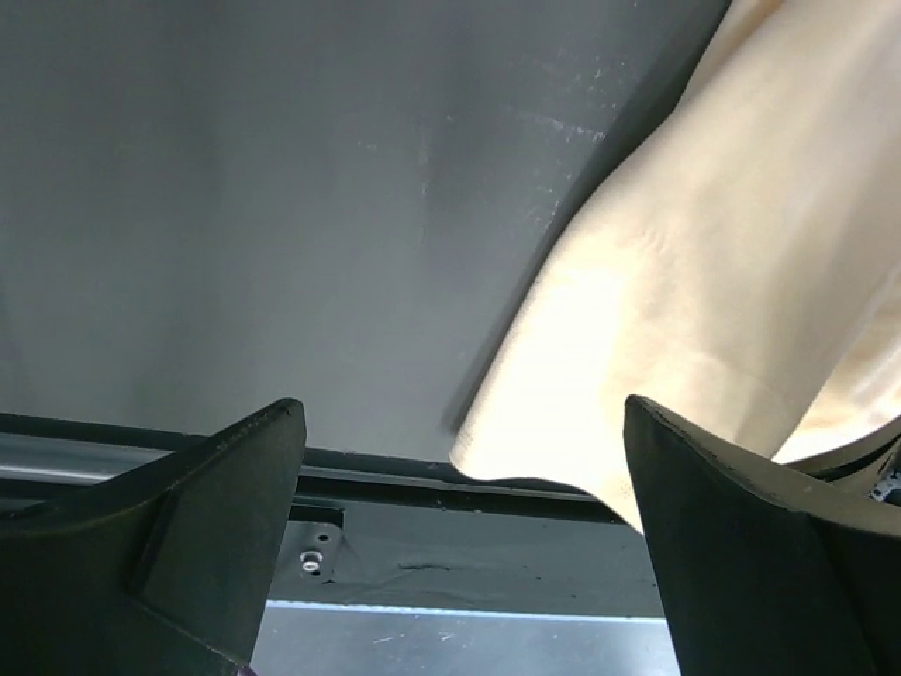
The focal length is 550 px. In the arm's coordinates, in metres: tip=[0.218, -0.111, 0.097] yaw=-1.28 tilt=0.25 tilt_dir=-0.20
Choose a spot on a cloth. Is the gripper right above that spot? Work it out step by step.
Cloth: pixel (721, 285)
Going straight down, the gripper lands at: (437, 257)
Error right in the picture ~ 0.110 m
Error up in the picture ~ -0.009 m
Picture right, in the arm's axes = (cos(yaw), sin(yaw)) = (cos(-1.28), sin(-1.28)) = (0.287, -0.958)
Picture up, in the arm's axes = (-sin(yaw), cos(yaw)) = (0.958, 0.287)
Move = error right * picture right + error up * picture up = 0.110 * (0.287, -0.958) + (-0.009) * (0.958, 0.287) = (0.023, -0.108) m
Goal = tip + move = (0.218, -0.111) + (0.023, -0.108) = (0.241, -0.219) m
Distance to move = sqrt(0.023**2 + (-0.108)**2) = 0.110 m
Lined up (within 0.02 m)? 0.110 >= 0.02, so no
